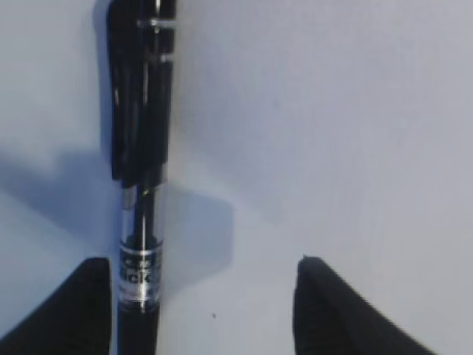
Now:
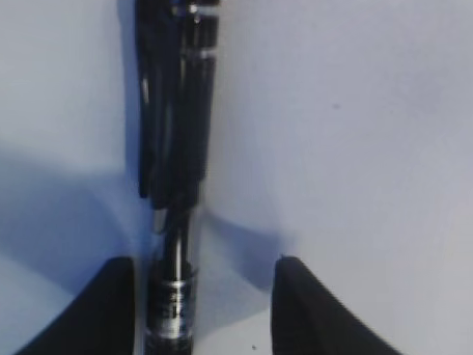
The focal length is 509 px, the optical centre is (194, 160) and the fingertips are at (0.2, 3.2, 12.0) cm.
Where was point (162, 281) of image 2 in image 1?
[130, 250]
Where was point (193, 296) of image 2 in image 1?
[158, 264]
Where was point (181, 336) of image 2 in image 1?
[148, 299]
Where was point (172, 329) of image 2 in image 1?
[140, 293]
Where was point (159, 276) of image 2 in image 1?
[127, 246]
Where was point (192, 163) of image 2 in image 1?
[156, 149]
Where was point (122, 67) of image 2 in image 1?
[97, 70]
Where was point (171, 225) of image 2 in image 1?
[139, 201]
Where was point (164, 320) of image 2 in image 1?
[133, 285]
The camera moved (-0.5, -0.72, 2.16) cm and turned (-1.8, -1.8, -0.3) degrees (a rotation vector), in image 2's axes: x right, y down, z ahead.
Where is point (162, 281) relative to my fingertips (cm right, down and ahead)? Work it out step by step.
Same point in image 1: (130, 250)
Lens distortion: small
With the camera's turn undone = (130, 250) rotated by (1.8, 1.8, 0.3) degrees = (146, 233)
Disparity in y = 233 - 281 = -48 px
Pixels from centre = 233 - 160 = 73 px
Depth = (focal length * move down - pixels from centre * move ahead) / disparity = (509 * (-0.72) - 73 * 2.16) / (-48) = (-366.48 - 157.68) / (-48) = -524.16 / (-48) = 10.9 cm
Right of the camera = (x - centre x) * depth / focal length = (162 - 194) * 10.9 / 509 = -0.7 cm
Down from the camera = (y - centre y) * depth / focal length = (281 - 160) * 10.9 / 509 = 2.6 cm
Offset = (right, down, depth) - fingertips = (-0.7, 2.6, 10.9) - (0.2, 3.2, 12.0) = (-0.9, -0.6, -1.1) cm
Between the fingers? yes
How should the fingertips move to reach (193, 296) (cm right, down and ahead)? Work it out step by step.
Same point in image 1: (158, 264)
Lens distortion: small
With the camera's turn undone = (158, 264) rotated by (1.8, 1.8, 0.3) degrees = (174, 247)
Disparity in y = 247 - 296 = -49 px
Pixels from centre = 247 - 160 = 87 px
Depth = (focal length * move down - pixels from centre * move ahead) / disparity = (509 * (-0.72) - 87 * 2.16) / (-49) = (-366.48 - 187.92) / (-49) = -554.4 / (-49) = 11.3 cm
Right of the camera = (x - centre x) * depth / focal length = (193 - 194) * 11.3 / 509 = 0.0 cm
Down from the camera = (y - centre y) * depth / focal length = (296 - 160) * 11.3 / 509 = 3.0 cm
Offset = (right, down, depth) - fingertips = (0.0, 3.0, 11.3) - (0.2, 3.2, 12.0) = (-0.2, -0.2, -0.7) cm
Between the fingers? yes
